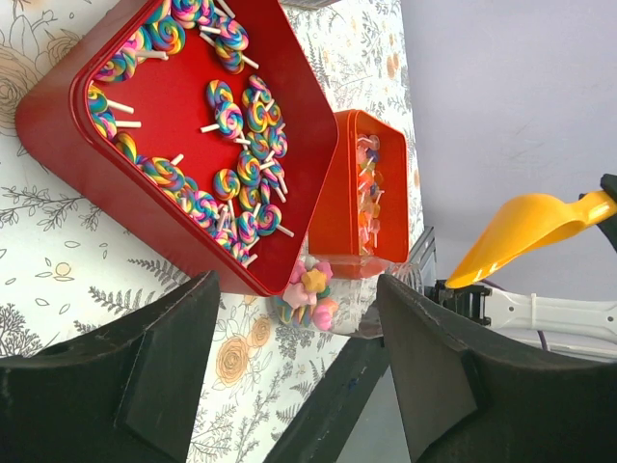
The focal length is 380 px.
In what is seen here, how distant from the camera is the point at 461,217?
0.853 meters

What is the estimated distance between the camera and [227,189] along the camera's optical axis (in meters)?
0.298

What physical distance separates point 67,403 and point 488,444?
6.8cm

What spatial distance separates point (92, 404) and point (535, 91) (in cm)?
85.2

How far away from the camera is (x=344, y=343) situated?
1.640ft

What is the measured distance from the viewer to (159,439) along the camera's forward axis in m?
0.089

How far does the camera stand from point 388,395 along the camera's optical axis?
0.642 metres

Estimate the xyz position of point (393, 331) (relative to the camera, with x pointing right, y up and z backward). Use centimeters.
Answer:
(3.0, -3.1, -12.2)

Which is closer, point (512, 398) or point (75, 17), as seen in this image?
point (512, 398)

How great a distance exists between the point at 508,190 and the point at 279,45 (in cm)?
66.2

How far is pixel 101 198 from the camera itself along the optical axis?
207 mm

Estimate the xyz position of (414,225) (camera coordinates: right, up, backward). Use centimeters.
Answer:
(23.5, 2.0, -78.6)

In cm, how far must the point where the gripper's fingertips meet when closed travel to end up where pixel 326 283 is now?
18.4

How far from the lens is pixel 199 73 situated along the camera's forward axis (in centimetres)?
28.2

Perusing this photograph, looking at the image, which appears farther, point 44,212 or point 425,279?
point 425,279

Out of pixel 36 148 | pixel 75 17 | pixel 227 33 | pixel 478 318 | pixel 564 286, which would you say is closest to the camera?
pixel 36 148

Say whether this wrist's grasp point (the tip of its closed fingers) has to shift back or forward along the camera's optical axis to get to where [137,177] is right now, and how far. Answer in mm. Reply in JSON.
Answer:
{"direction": "forward", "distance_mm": 29}

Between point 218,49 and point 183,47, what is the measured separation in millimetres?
28

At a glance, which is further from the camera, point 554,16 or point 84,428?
point 554,16

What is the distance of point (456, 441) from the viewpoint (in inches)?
2.92

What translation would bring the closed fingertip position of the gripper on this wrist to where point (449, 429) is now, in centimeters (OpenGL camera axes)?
(3.2, -2.2, 7.2)

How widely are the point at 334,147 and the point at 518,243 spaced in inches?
6.75

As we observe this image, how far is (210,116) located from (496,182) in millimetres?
693

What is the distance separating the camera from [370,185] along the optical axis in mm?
534

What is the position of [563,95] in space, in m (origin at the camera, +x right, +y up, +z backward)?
(0.481, 0.256, -0.684)

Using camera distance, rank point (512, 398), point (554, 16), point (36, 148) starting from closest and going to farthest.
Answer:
point (512, 398) < point (36, 148) < point (554, 16)

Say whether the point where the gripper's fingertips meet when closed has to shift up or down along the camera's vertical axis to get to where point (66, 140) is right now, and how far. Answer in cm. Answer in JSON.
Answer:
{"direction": "up", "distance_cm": 6.1}
